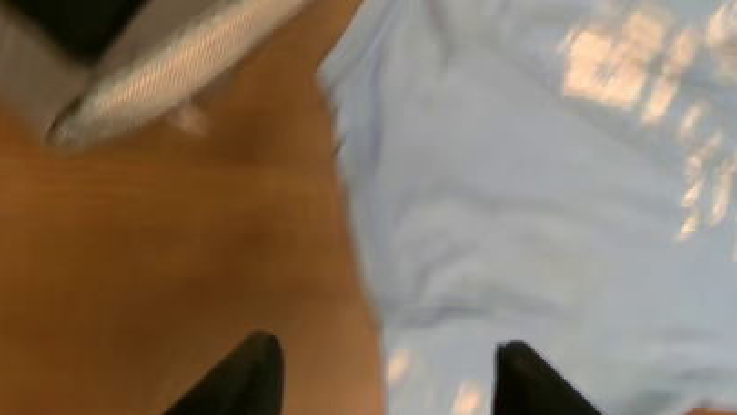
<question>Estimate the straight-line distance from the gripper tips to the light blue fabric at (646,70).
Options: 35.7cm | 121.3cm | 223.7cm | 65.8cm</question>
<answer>35.7cm</answer>
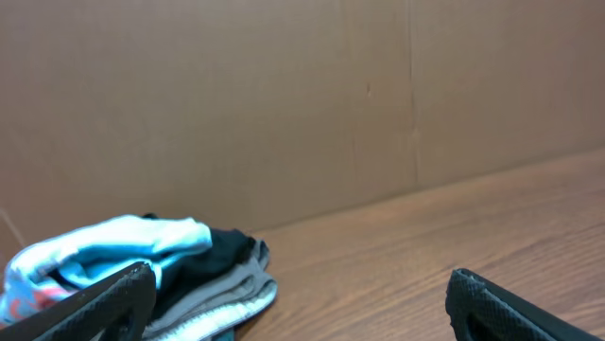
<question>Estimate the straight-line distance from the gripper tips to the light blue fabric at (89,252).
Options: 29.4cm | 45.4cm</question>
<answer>29.4cm</answer>
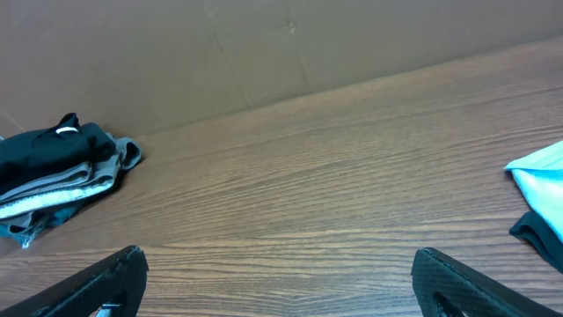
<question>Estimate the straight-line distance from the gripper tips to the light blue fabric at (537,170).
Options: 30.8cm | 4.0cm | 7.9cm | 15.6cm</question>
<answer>30.8cm</answer>
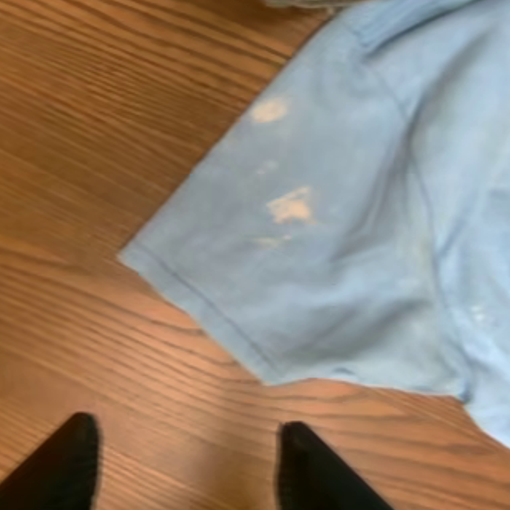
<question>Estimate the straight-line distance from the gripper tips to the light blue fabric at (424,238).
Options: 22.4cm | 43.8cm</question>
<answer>22.4cm</answer>
